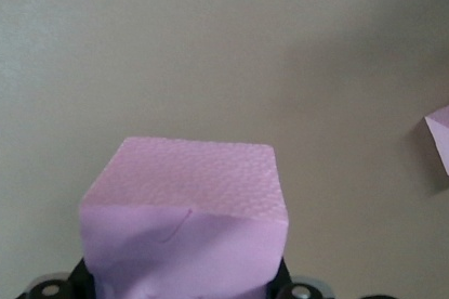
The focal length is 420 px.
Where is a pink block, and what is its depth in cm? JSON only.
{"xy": [184, 217], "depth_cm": 12.4}
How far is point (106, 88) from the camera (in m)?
0.38
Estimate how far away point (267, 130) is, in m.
0.39
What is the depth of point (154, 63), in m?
0.37
